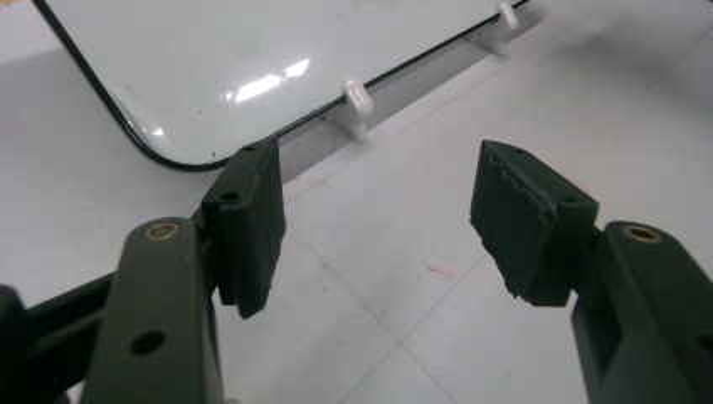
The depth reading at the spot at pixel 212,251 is 3.2 in.
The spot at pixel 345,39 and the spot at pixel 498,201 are 6.2 in apart.
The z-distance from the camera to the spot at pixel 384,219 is 8.0 in.
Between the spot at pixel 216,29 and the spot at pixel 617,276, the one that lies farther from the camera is the spot at pixel 216,29.
